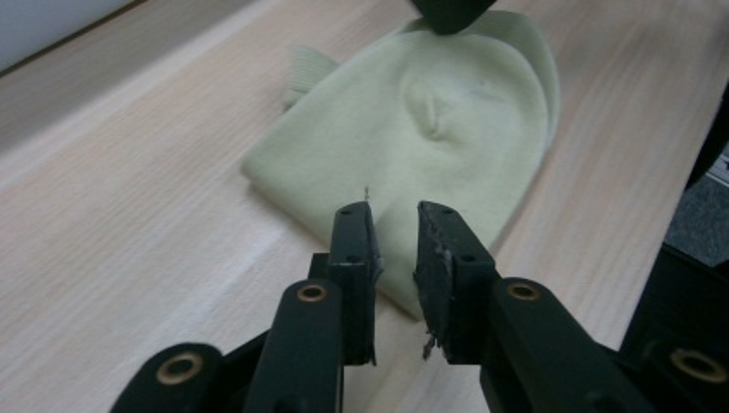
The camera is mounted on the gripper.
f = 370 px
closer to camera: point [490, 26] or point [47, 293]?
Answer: point [47, 293]
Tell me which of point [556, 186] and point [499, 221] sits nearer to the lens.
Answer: point [499, 221]
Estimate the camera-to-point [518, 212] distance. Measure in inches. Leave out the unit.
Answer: 6
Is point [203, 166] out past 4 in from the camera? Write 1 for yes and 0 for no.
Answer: 1
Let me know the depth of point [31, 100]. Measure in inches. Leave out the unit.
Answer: 5
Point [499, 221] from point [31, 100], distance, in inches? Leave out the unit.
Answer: 7
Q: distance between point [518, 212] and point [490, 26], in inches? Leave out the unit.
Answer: 3
